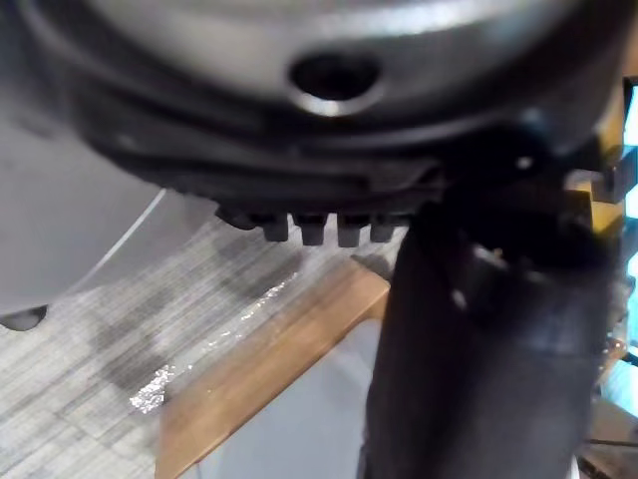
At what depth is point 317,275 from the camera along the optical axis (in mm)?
729

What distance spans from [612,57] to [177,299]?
2.415 feet

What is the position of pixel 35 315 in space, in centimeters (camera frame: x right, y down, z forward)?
(-54.0, 10.6, 53.6)

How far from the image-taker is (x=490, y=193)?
2.07 inches

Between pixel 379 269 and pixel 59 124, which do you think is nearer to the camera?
pixel 59 124

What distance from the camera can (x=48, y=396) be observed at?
61.5 cm

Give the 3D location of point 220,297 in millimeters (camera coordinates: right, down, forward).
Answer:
(-262, 96, 700)

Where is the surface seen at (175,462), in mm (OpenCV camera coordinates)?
(-283, 371, 540)

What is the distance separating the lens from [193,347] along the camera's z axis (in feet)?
2.36

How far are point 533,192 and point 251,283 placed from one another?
713mm

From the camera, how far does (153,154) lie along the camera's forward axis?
52 mm

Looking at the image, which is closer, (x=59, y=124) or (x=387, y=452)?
(x=387, y=452)

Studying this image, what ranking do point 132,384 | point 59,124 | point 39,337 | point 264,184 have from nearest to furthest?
point 264,184 → point 59,124 → point 39,337 → point 132,384

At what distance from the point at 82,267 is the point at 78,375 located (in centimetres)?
68.8

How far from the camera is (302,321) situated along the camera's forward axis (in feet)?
2.08

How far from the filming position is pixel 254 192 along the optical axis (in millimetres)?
64

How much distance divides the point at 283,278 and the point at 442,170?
0.72m

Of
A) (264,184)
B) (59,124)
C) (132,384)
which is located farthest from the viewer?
(132,384)

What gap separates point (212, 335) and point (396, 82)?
779 millimetres

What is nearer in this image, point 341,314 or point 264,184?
point 264,184

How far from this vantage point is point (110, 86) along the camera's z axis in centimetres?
4.4

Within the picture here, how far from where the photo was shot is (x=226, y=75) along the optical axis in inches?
1.67

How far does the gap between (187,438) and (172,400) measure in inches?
5.31
